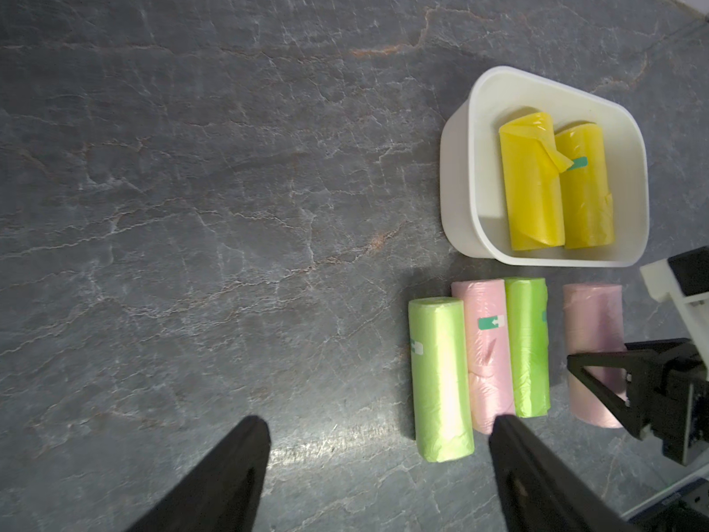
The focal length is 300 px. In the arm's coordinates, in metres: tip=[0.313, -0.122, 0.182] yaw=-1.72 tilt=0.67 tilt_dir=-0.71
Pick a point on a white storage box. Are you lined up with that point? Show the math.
White storage box: at (511, 93)
Where the gripper would land if lowered straight down: (296, 345)
Gap right in the image ≈ 0.192 m
Gap up in the image ≈ 0.219 m
Image right, in the arm's axes = (cos(yaw), sin(yaw)) = (cos(-1.72), sin(-1.72)) = (-0.149, -0.989)
Image up, in the arm's axes = (-sin(yaw), cos(yaw)) = (0.989, -0.149)
Move = gap right · image right + gap up · image up = 0.192 · (-0.149, -0.989) + 0.219 · (0.989, -0.149) = (0.188, -0.223) m
Target = tip + move = (0.313, -0.122) + (0.188, -0.223) = (0.501, -0.345) m
Distance to move = √(0.188² + (-0.223)²) = 0.292 m
Lined up (within 0.02 m)? 0.292 ≥ 0.02, so no
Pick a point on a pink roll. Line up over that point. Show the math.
Pink roll: at (481, 294)
Where the gripper would land if lowered straight down: (296, 345)
Gap right in the image ≈ 0.158 m
Gap up in the image ≈ 0.038 m
Image right, in the arm's axes = (cos(yaw), sin(yaw)) = (cos(-1.72), sin(-1.72)) = (-0.149, -0.989)
Image up, in the arm's axes = (-sin(yaw), cos(yaw)) = (0.989, -0.149)
Move = gap right · image right + gap up · image up = 0.158 · (-0.149, -0.989) + 0.038 · (0.989, -0.149) = (0.014, -0.162) m
Target = tip + move = (0.313, -0.122) + (0.014, -0.162) = (0.327, -0.284) m
Distance to move = √(0.014² + (-0.162)²) = 0.163 m
Lined up already (within 0.02 m)? 0.163 ≥ 0.02, so no
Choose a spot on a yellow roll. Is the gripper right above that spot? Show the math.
Yellow roll: at (588, 198)
Where the gripper would land if lowered straight down: (296, 345)
Gap right in the image ≈ 0.296 m
Gap up in the image ≈ 0.132 m
Image right, in the arm's axes = (cos(yaw), sin(yaw)) = (cos(-1.72), sin(-1.72)) = (-0.149, -0.989)
Image up, in the arm's axes = (-sin(yaw), cos(yaw)) = (0.989, -0.149)
Move = gap right · image right + gap up · image up = 0.296 · (-0.149, -0.989) + 0.132 · (0.989, -0.149) = (0.086, -0.312) m
Target = tip + move = (0.313, -0.122) + (0.086, -0.312) = (0.399, -0.434) m
Distance to move = √(0.086² + (-0.312)²) = 0.324 m
Lined up (within 0.02 m)? 0.324 ≥ 0.02, so no
